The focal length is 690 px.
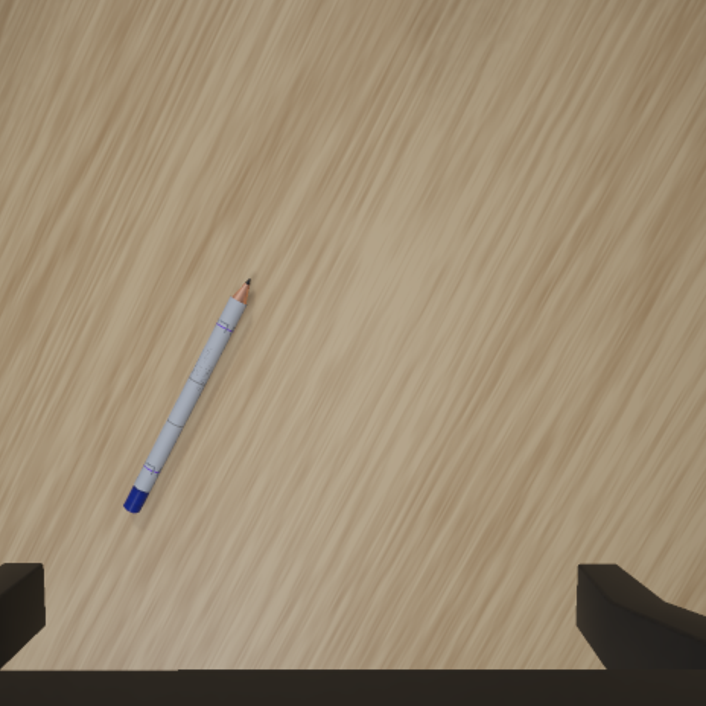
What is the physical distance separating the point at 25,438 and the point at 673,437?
32.9 centimetres

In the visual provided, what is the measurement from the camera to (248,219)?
0.348 meters

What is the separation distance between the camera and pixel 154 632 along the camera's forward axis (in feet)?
1.187

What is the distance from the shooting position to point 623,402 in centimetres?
33.9

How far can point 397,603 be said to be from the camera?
352 mm

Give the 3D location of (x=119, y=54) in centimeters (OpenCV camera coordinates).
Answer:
(-11.4, -14.6, 34.8)

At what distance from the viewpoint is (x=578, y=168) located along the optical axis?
336 millimetres

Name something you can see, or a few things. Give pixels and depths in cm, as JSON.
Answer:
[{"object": "pen", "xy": [187, 399], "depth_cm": 34.5}]

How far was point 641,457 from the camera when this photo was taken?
1.115ft

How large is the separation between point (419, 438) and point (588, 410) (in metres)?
0.085

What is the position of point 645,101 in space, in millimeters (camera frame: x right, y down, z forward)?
(140, -120, 332)

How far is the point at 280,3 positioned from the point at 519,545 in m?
0.291

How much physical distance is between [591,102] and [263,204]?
0.542ft

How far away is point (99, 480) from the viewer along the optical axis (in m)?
0.360

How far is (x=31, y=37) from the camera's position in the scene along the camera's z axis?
1.151 ft
